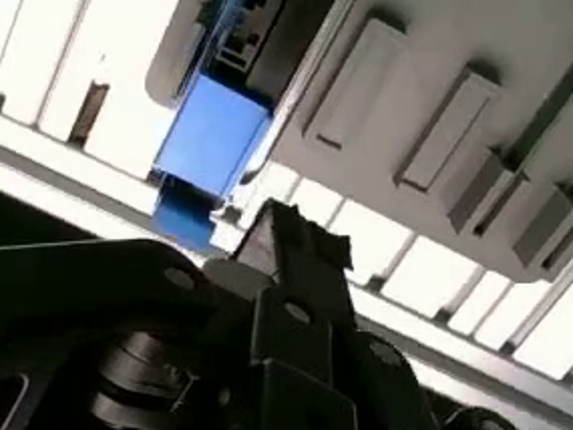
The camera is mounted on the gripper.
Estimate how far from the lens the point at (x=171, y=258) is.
The point at (x=171, y=258) is at a depth of 118 mm.
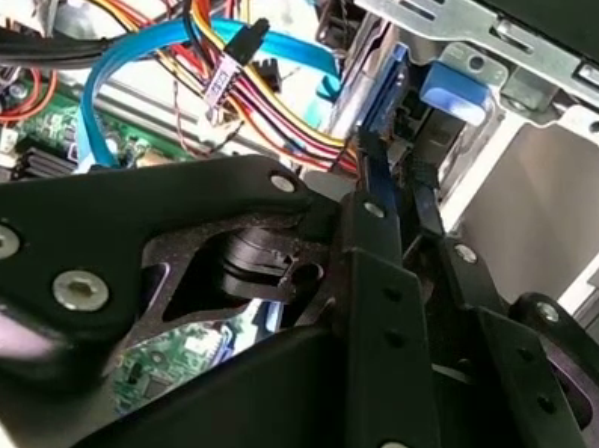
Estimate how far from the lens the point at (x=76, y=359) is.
The point at (x=76, y=359) is at a depth of 69 mm.
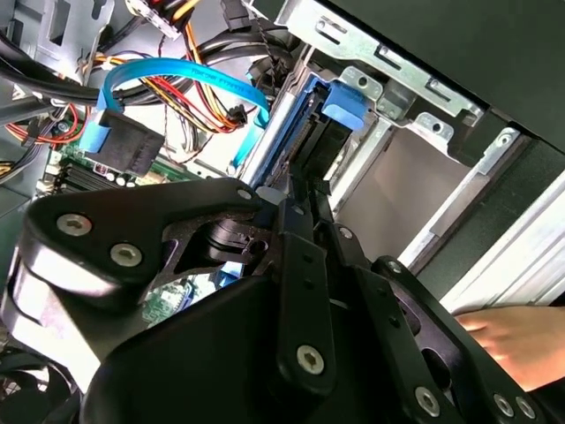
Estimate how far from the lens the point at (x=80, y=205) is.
The point at (x=80, y=205) is at a depth of 74 mm.
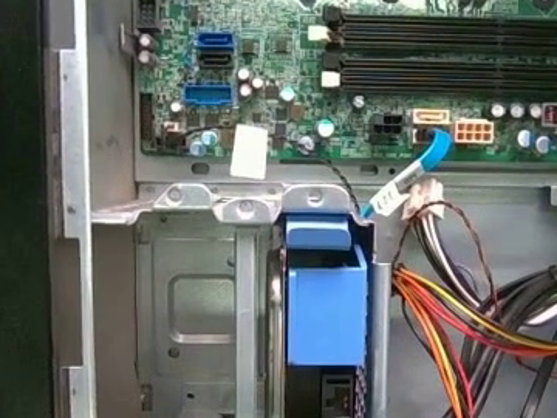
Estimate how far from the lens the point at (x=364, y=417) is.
The point at (x=364, y=417) is at a depth of 174 mm.
